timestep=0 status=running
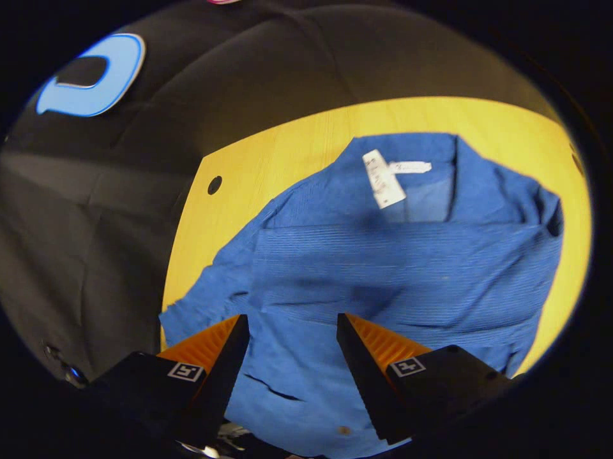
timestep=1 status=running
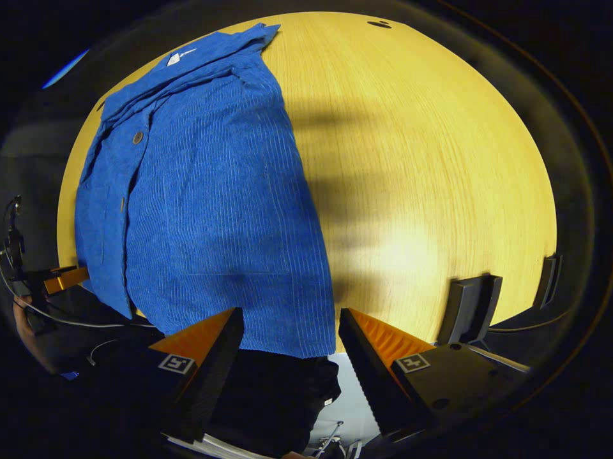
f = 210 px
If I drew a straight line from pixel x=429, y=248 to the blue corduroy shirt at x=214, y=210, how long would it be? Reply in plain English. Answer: The direct distance between pixel x=429, y=248 and the blue corduroy shirt at x=214, y=210 works out to 7.5 inches.
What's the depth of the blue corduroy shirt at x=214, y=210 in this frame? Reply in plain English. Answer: The distance from the camera to the blue corduroy shirt at x=214, y=210 comes out to 6.5 inches.
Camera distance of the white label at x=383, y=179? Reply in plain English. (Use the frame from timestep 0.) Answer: The white label at x=383, y=179 sits 9.7 inches from the camera.
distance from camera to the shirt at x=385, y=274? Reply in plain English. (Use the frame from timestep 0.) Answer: The shirt at x=385, y=274 sits 8.0 inches from the camera.
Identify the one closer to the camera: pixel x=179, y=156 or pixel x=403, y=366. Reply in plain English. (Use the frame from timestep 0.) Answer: Of the two, pixel x=179, y=156 and pixel x=403, y=366, the one nearest the camera is pixel x=403, y=366.
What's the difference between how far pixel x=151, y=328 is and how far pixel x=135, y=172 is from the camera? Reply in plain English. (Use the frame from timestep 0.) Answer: Taking pixel x=135, y=172 as the reference, pixel x=151, y=328 is farther away by 3.4 inches.
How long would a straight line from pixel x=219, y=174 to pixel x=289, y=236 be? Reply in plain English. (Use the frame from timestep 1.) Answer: In the real scene, pixel x=219, y=174 and pixel x=289, y=236 are separated by 3.6 inches, point to point.
